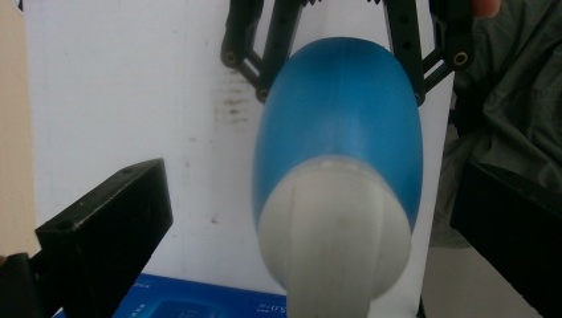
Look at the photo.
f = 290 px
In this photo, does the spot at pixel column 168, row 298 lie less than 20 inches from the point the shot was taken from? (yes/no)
yes
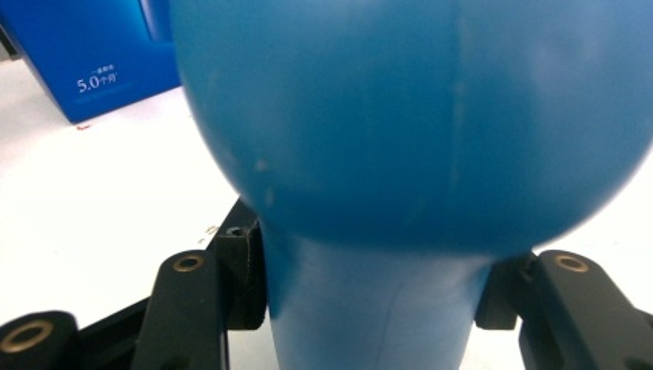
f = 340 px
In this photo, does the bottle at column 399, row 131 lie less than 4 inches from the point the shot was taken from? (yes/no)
yes
